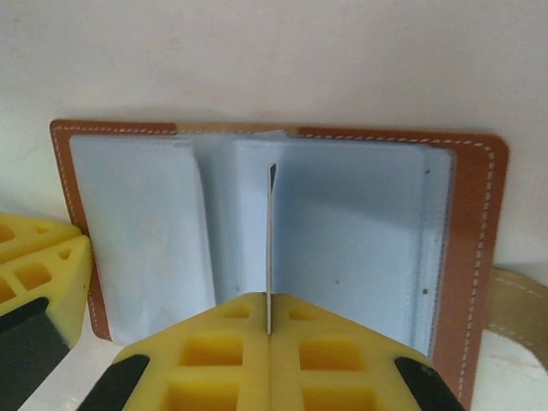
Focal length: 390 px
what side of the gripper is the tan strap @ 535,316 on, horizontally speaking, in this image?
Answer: right
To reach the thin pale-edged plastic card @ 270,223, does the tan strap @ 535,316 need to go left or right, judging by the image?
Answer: left
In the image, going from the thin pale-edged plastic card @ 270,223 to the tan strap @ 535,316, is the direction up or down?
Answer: down
